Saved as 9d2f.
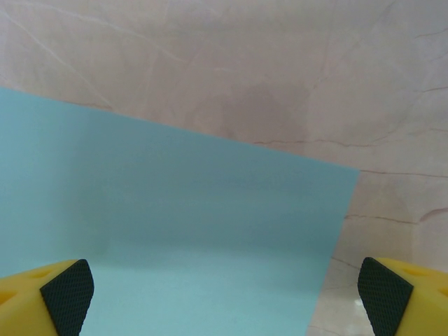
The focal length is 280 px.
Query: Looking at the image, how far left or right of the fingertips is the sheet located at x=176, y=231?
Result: Left 18 millimeters
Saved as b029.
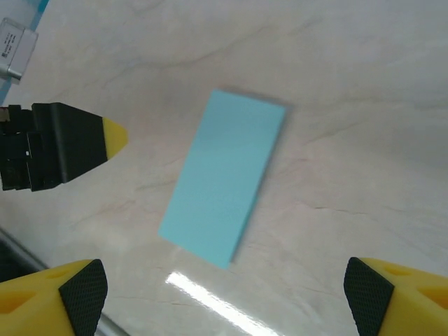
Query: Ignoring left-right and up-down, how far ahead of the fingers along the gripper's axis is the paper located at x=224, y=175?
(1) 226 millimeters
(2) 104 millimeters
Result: 1
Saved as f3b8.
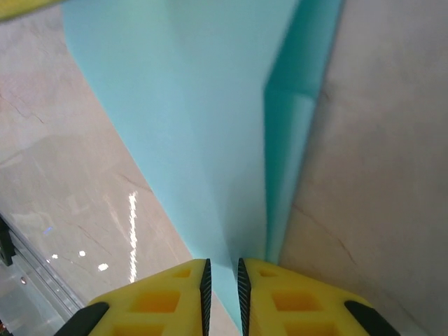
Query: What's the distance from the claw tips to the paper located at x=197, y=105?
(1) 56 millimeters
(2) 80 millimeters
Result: 1
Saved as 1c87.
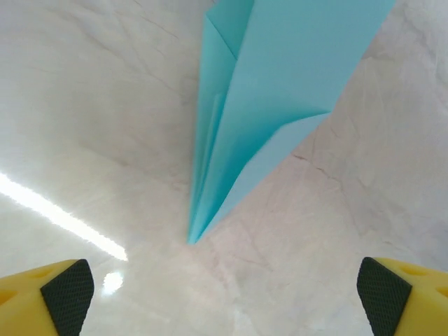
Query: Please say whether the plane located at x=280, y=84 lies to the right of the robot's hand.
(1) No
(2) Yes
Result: 2
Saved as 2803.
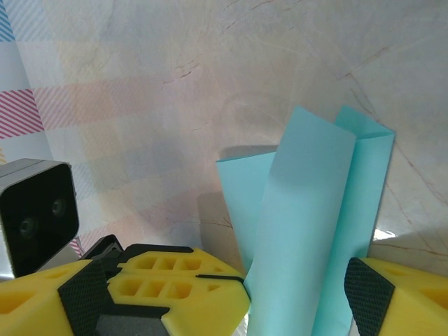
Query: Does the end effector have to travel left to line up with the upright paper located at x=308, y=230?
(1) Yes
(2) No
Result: 2
